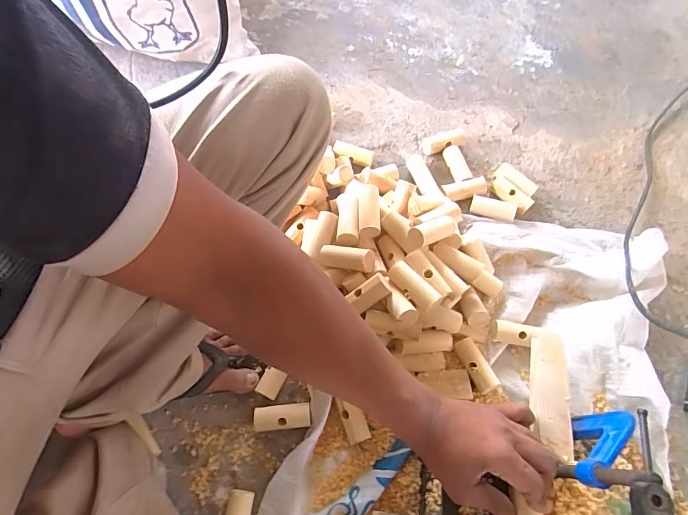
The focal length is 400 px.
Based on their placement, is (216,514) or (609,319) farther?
(609,319)

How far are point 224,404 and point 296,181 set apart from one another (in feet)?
1.100

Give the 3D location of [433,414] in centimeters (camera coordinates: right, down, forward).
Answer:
(8.6, 15.1, 38.0)

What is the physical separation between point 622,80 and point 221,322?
0.969 meters

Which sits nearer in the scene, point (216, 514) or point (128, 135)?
point (128, 135)

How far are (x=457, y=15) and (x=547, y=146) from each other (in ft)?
1.382

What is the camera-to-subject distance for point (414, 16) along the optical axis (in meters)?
0.929

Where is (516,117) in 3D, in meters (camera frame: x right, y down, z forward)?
(0.345, -0.279, 0.788)

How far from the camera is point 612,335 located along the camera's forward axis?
0.541 meters

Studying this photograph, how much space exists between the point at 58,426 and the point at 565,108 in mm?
984

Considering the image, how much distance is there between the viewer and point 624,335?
1.826 ft

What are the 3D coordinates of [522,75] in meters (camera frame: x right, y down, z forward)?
(0.379, -0.388, 0.842)

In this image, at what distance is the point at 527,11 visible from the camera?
0.942 meters

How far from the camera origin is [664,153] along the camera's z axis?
2.416ft

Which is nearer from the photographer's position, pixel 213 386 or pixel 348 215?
pixel 213 386

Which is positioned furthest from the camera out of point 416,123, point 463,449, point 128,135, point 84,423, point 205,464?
point 416,123

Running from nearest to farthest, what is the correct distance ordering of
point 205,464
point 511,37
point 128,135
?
point 128,135 → point 205,464 → point 511,37

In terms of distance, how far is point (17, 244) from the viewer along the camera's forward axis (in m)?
0.170

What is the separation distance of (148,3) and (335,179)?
44.9 centimetres

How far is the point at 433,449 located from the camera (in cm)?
36.4

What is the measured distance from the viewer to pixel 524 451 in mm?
351

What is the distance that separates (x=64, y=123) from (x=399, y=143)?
0.660m

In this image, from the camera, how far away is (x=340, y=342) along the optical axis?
300 millimetres
